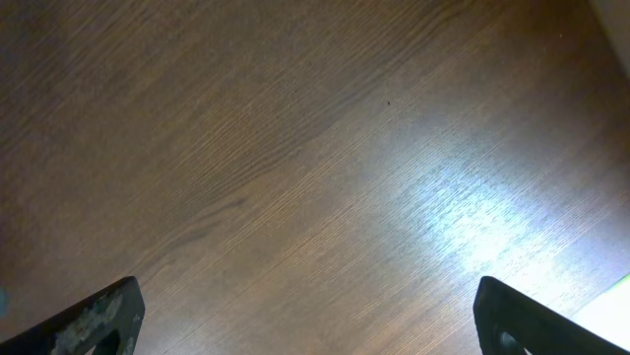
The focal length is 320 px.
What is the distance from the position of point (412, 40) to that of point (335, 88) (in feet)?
0.275

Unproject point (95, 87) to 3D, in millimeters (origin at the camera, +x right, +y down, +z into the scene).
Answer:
(-189, -78, 276)

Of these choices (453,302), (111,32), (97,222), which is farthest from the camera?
(453,302)

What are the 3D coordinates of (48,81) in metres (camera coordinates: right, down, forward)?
(-0.226, -0.082, 0.271)

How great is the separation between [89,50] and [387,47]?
26.0 cm

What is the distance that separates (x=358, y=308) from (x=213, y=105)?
0.264m

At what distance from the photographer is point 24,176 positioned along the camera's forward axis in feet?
0.942

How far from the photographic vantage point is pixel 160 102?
0.933 feet

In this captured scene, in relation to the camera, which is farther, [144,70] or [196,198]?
[196,198]

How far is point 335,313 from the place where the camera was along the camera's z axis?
355 millimetres

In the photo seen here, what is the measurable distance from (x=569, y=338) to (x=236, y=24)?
29.3cm

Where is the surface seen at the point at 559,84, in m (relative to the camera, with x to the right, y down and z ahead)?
(0.249, -0.093, 0.318)

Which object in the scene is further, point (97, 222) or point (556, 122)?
point (556, 122)

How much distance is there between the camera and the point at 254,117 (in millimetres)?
296

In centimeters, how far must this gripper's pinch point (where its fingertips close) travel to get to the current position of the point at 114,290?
5.3

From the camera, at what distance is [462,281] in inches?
14.27

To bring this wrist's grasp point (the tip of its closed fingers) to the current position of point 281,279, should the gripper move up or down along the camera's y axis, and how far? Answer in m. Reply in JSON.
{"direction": "down", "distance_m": 0.074}

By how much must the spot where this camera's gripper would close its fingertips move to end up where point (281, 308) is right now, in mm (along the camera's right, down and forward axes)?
(-34, 108, 252)

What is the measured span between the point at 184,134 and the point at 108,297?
0.235m

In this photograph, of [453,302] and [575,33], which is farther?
[453,302]

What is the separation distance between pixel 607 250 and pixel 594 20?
25.9cm

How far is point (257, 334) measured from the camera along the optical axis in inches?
13.83

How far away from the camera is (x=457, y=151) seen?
12.76 inches

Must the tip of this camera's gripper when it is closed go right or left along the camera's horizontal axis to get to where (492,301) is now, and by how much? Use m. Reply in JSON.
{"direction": "right", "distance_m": 0.049}

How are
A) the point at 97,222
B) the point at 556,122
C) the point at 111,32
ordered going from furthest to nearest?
the point at 556,122 → the point at 97,222 → the point at 111,32

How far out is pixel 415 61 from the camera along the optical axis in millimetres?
299

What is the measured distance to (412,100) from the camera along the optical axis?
0.307 m
